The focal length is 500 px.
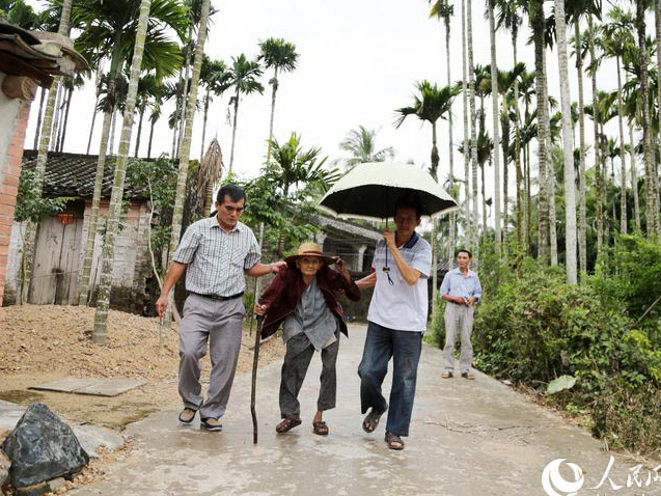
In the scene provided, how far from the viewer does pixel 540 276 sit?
743cm

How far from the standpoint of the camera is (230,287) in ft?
13.3

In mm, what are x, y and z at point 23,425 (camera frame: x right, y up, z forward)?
(-1740, -1007, 2871)

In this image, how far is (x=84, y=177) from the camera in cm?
1365

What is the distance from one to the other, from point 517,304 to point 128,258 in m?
9.32

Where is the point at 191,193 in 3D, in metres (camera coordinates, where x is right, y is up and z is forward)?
(-3.94, 1.55, 14.21)

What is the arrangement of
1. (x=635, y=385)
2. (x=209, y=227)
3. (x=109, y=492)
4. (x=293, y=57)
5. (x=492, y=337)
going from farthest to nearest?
(x=293, y=57)
(x=492, y=337)
(x=635, y=385)
(x=209, y=227)
(x=109, y=492)

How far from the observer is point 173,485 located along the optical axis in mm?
2770

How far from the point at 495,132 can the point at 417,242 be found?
14023 mm

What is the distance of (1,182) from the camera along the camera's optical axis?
3679 millimetres

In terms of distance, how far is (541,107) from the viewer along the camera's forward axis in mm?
12169

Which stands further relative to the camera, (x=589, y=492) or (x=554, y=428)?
(x=554, y=428)

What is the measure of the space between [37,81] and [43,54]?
0.38 metres

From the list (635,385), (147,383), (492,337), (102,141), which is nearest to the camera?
(635,385)

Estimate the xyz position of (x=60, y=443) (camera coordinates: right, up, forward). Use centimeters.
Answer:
(-151, -110, 285)

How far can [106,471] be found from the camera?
115 inches

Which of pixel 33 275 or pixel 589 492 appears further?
pixel 33 275

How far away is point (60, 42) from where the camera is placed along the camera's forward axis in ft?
12.2

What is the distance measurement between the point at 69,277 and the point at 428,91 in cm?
1420

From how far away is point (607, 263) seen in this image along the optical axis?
725 centimetres

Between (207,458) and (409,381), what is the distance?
5.02ft

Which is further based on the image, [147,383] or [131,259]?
[131,259]

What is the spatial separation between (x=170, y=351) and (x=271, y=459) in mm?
5792
